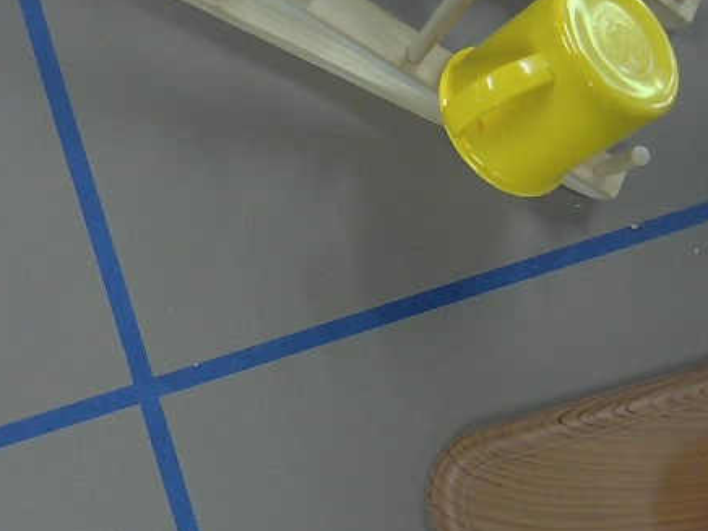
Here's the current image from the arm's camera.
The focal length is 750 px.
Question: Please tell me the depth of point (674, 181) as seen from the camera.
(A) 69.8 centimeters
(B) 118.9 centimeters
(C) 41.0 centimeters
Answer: C

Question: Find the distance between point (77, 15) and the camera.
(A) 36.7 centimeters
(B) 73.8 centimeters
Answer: A

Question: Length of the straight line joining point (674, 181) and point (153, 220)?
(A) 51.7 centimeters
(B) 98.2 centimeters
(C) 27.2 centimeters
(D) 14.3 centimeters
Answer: C

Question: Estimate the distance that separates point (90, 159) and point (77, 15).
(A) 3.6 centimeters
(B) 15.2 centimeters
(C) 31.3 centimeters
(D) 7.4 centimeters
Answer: D

